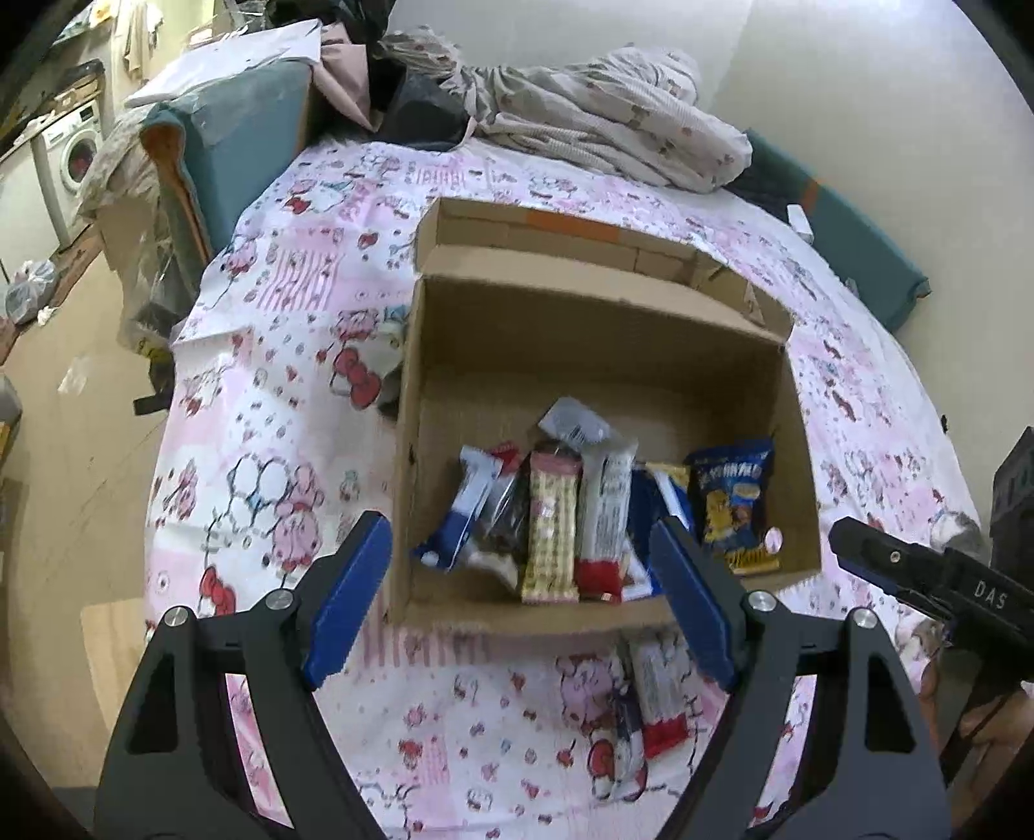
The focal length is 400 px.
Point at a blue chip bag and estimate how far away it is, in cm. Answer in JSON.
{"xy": [737, 501], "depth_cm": 26.9}
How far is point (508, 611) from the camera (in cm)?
20.1
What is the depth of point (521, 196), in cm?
61.0
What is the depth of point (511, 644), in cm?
23.3
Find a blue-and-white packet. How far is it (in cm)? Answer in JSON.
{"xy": [468, 511], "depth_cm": 23.3}
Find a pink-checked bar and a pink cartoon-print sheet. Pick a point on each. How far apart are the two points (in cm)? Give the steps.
Pink-checked bar: pixel (550, 530), depth ≈ 24.0 cm
Pink cartoon-print sheet: pixel (271, 401), depth ≈ 28.8 cm
Difference in the image plane ≈ 24.2 cm
Depth difference = 28.8 - 24.0 = 4.8 cm
Distance = √(difference in the image plane² + depth difference²) = √(24.2² + 4.8²) = 24.7 cm
